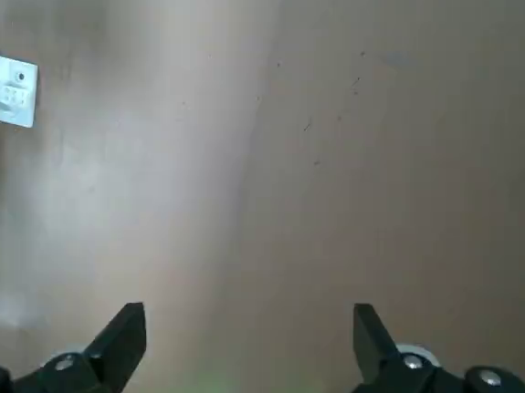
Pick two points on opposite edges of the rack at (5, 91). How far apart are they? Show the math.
True span ≈ 10.1 cm
Opposite edges: (4, 122), (8, 57)
Span in the image = sqrt((8 - 4)^2 + (122 - 57)^2) = 65 px
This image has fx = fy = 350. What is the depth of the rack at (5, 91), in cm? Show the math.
Distance from the camera = focal length * true span / span in the image = 350 * 10.1 / 65 = 54.4 cm
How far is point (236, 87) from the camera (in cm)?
53.4
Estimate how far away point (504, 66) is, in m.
0.50
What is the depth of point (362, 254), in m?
0.57
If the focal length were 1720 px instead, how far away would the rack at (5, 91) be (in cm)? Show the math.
Distance from the camera = focal length * true span / span in the image = 1720 * 10.1 / 65 = 267.3 cm
